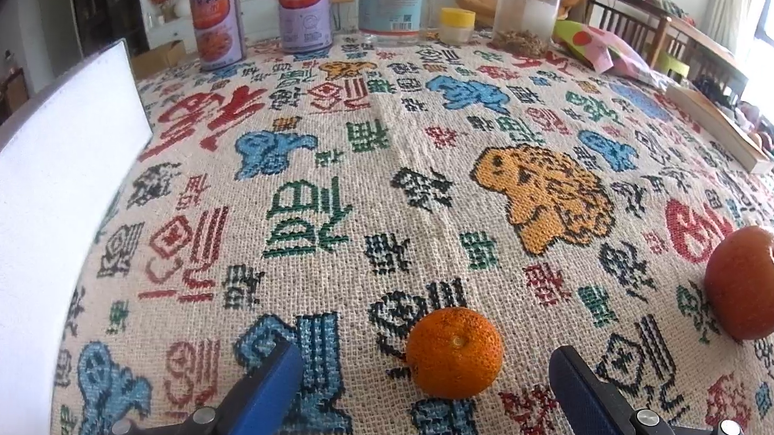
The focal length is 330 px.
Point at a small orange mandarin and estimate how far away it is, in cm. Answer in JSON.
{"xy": [455, 352], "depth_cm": 9.8}
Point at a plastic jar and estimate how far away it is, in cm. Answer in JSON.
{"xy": [527, 12], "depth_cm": 32.7}
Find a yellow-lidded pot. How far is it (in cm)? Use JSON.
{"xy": [457, 25], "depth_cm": 34.3}
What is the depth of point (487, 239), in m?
0.159
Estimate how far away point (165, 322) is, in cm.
11.5
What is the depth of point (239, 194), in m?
0.166
